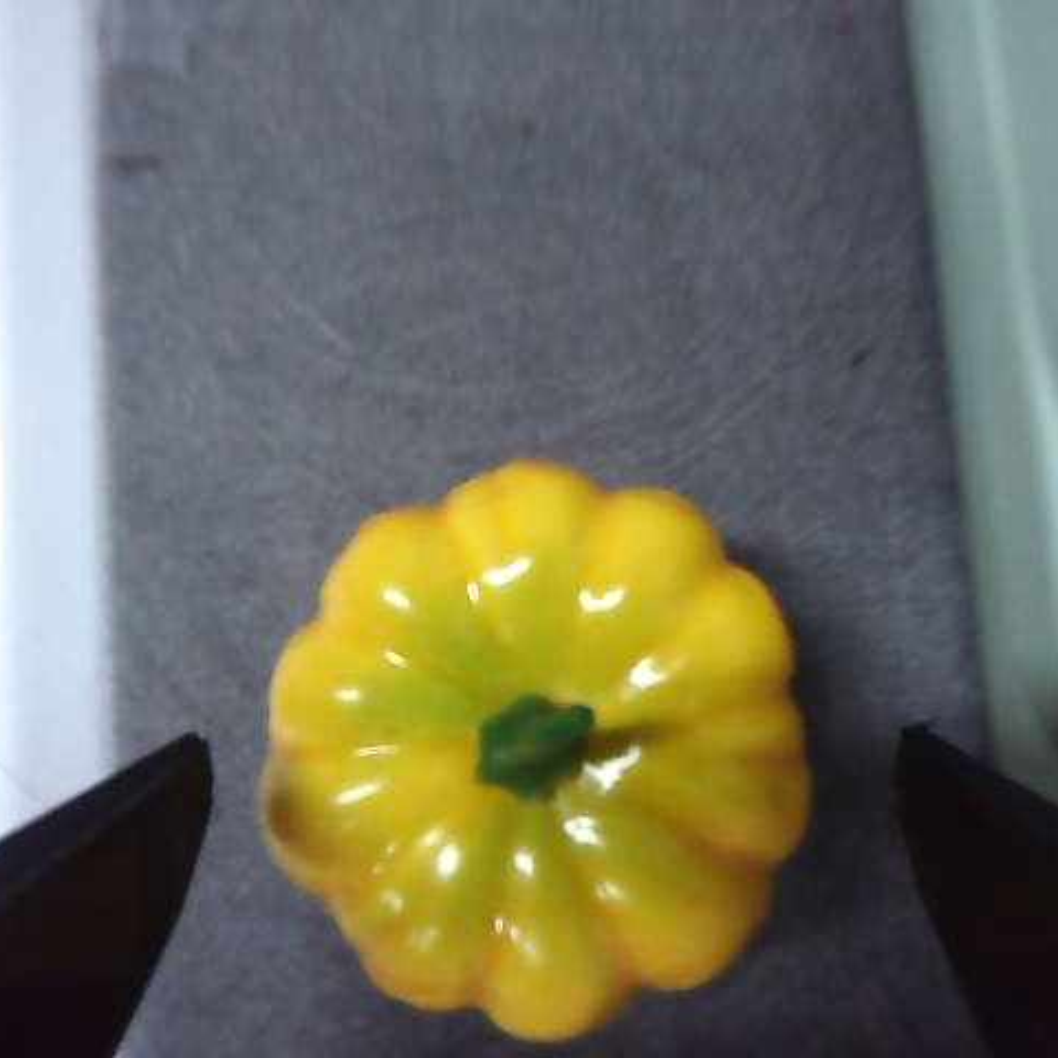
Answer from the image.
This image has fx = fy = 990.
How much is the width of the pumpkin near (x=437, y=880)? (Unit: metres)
The pumpkin near (x=437, y=880): about 0.071 metres.

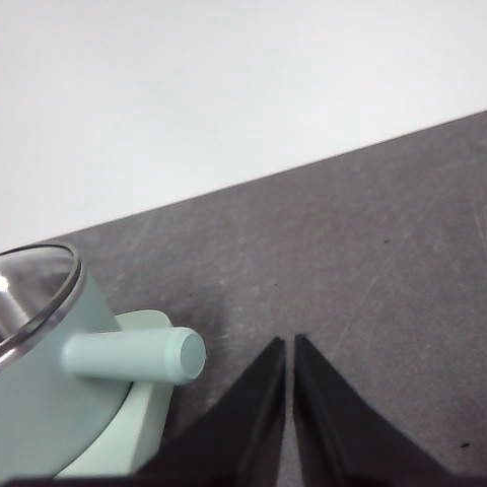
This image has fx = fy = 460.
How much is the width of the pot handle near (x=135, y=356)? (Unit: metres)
The pot handle near (x=135, y=356): about 0.029 metres.

